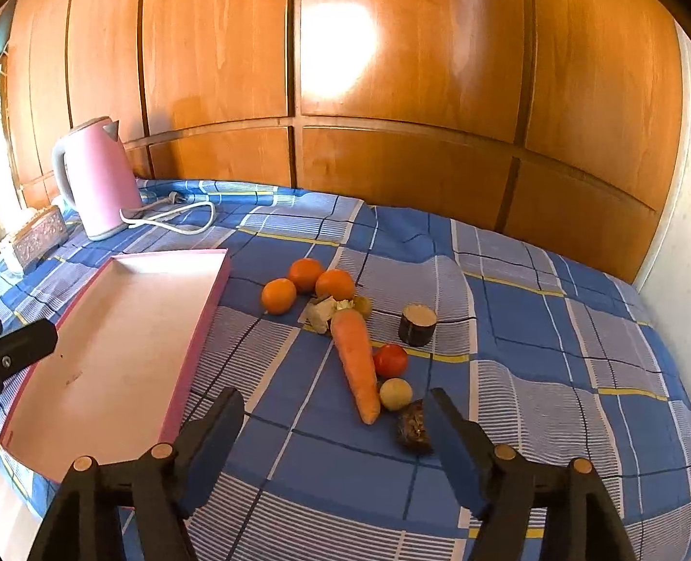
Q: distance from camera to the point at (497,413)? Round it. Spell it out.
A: Twenty centimetres.
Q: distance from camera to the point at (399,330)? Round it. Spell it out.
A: Twenty-nine centimetres.
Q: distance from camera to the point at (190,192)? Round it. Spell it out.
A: Fifty-eight centimetres.
